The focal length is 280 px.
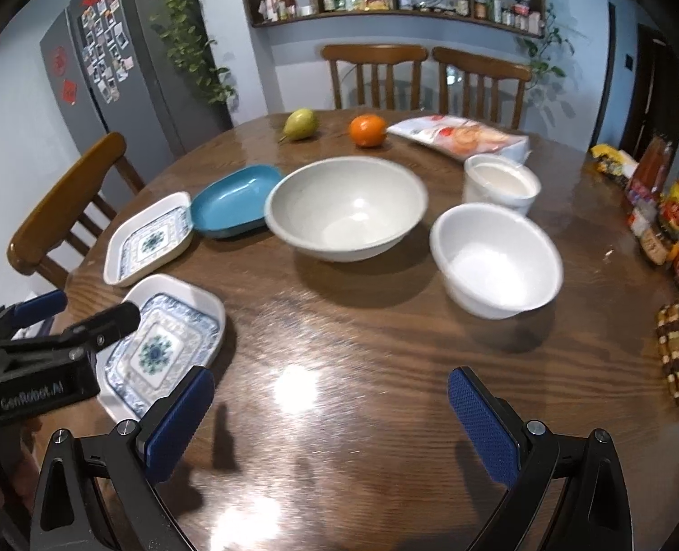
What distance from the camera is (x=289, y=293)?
245 mm

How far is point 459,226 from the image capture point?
23.4 centimetres

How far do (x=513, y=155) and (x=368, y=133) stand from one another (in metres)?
0.216

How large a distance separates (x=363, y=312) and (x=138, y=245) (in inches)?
12.84

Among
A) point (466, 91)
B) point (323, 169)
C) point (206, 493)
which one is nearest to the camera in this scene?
point (206, 493)

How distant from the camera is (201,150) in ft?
1.699

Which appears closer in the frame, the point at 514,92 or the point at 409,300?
the point at 409,300

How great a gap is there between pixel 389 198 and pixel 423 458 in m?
0.232

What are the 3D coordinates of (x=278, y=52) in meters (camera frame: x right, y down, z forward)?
(-0.295, -1.140, 1.060)

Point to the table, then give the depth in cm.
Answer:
[334,340], 21.3 cm

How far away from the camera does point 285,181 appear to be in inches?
10.36

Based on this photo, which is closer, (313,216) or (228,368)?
(228,368)

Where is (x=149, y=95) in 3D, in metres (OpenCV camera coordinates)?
(-0.750, -0.737, 0.747)

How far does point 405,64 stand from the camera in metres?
0.963

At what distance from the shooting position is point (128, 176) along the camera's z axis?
20.31 inches

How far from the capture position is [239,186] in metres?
0.359

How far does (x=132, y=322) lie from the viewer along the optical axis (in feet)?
0.394

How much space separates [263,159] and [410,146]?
0.800ft
